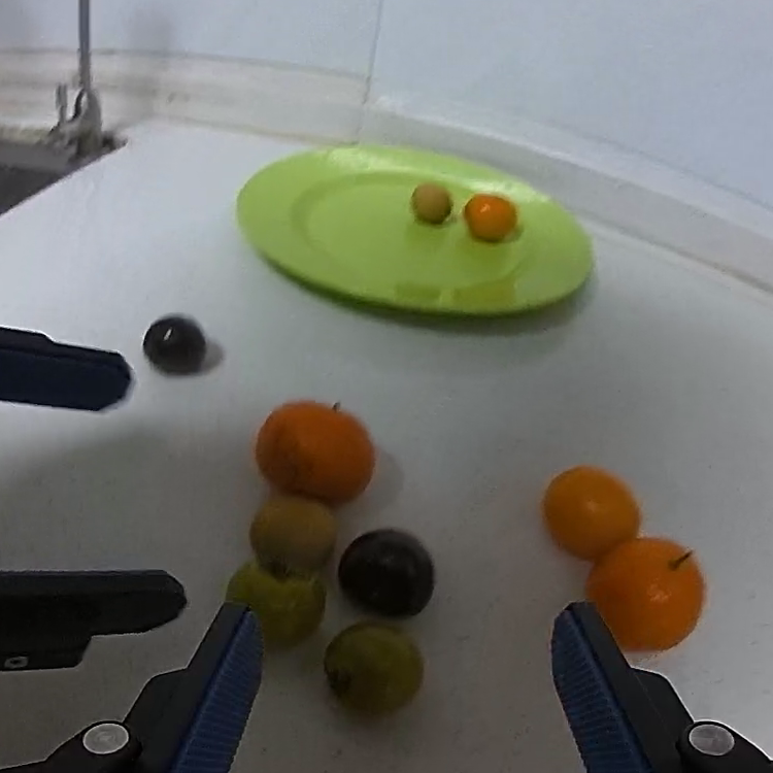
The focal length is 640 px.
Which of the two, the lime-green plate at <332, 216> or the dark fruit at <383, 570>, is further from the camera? The lime-green plate lies farther out.
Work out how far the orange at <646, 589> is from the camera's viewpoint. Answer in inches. It's about 7.4 inches away.
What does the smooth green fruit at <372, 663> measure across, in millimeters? 27 millimeters, roughly.
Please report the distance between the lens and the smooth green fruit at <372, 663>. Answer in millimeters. Close to 167 millimeters.
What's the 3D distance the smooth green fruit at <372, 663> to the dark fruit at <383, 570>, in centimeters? approx 3.1 centimeters
